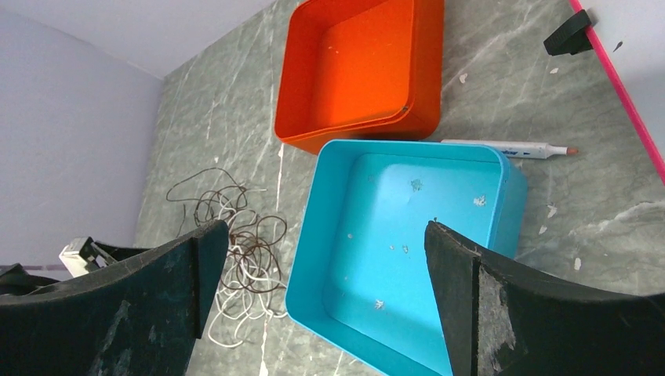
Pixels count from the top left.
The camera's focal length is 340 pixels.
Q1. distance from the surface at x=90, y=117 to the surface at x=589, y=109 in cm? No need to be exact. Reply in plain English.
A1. I'd say 91 cm.

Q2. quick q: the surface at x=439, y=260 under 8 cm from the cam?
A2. nope

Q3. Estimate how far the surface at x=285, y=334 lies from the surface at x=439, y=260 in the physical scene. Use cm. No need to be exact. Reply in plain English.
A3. roughly 34 cm

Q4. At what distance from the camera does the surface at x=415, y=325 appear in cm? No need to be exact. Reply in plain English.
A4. 30 cm.

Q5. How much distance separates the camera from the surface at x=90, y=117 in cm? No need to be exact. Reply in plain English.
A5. Looks like 76 cm.

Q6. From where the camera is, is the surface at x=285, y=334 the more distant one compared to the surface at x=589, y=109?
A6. yep

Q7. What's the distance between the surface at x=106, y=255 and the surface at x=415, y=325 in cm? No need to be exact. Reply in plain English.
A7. Just about 45 cm.

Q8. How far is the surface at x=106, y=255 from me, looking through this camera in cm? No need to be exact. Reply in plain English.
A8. Depth: 50 cm.

